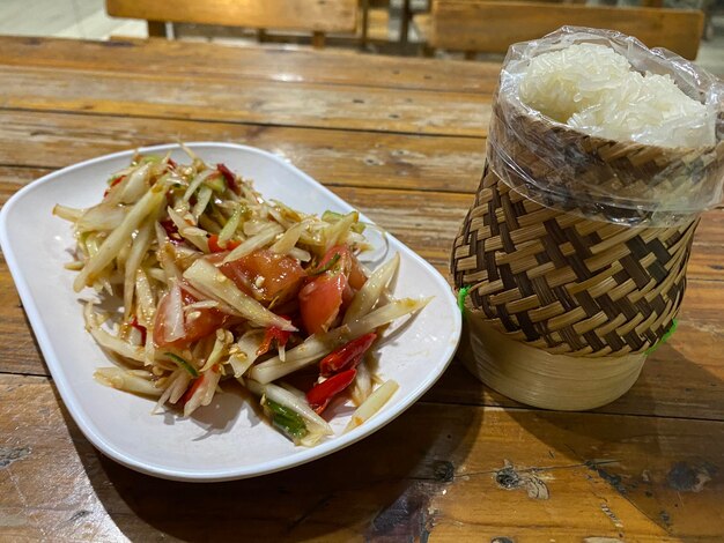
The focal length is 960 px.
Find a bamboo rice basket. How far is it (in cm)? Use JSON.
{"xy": [569, 268], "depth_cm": 37.8}
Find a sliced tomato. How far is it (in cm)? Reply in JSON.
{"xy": [330, 289], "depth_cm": 42.0}
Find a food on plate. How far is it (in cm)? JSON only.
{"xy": [230, 295], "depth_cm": 41.3}
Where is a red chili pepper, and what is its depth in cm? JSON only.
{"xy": [346, 355], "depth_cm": 41.2}
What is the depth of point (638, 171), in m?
0.347
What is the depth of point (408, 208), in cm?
56.7
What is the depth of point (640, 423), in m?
0.415
